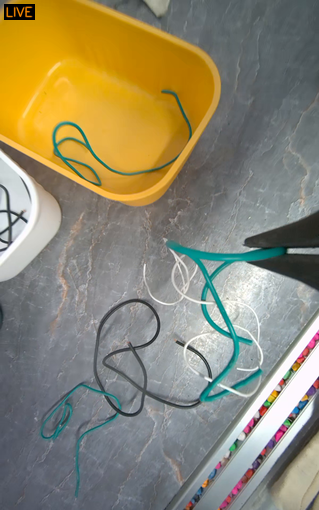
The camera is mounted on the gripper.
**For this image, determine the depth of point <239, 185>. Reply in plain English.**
The camera sees point <239, 185> at a depth of 22.6 cm.

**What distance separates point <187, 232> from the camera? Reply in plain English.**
Relative to the camera, point <187, 232> sits at a depth of 23.1 cm.

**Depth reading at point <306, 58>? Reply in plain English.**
The z-distance from the camera to point <306, 58> is 22.1 cm.

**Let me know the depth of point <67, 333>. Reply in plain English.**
The estimated depth of point <67, 333> from the camera is 24.5 cm.

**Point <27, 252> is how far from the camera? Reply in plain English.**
In camera coordinates, point <27, 252> has a depth of 21.5 cm.

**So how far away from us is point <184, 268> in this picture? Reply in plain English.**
The distance from the camera to point <184, 268> is 23.1 cm.

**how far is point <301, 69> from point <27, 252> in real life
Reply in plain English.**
The distance from point <27, 252> to point <301, 69> is 38.8 cm.

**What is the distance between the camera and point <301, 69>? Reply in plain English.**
Seen from the camera, point <301, 69> lies at a depth of 22.2 cm.

